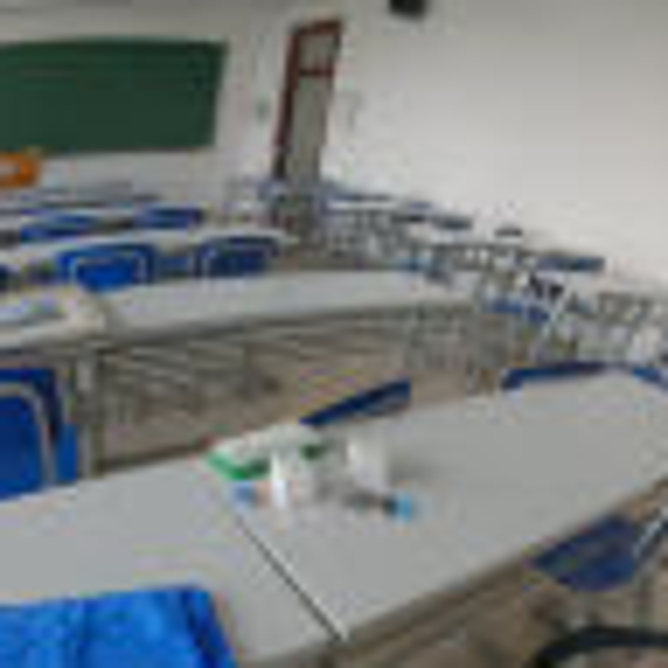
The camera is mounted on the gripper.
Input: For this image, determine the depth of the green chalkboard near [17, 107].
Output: about 5.86 metres
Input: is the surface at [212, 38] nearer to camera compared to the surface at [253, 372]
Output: no
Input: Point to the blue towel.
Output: [80, 650]
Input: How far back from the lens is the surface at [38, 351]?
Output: about 1.29 metres
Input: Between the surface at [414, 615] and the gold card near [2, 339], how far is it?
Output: gold card not found
